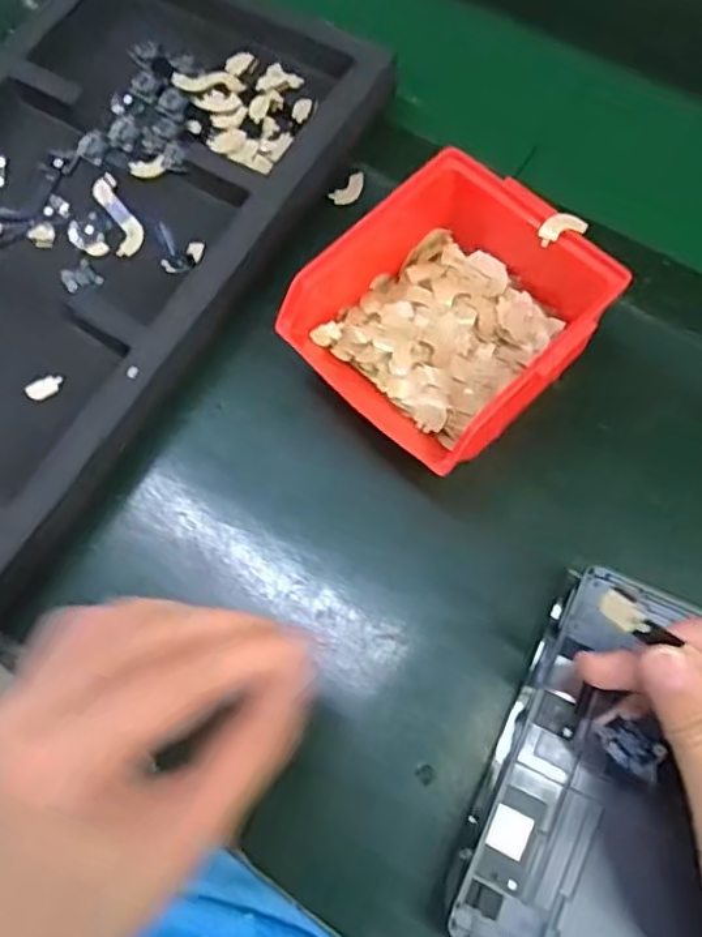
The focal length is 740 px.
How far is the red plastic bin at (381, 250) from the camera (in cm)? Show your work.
Edges: (351, 407), (552, 206)
True size ≈ 15.0 cm
Size in pixels = sqrt((552 - 351)^2 + (407 - 206)^2) = 284 px
Depth = focal length * true size / size in pixels = 740 * 15.0 / 284 = 39.1 cm
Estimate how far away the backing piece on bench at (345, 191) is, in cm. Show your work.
Edges: (331, 202), (364, 173)
True size ≈ 2.7 cm
Size in pixels = sqrt((364 - 331)^2 + (202 - 173)^2) = 44 px
Depth = focal length * true size / size in pixels = 740 * 2.7 / 44 = 45.4 cm
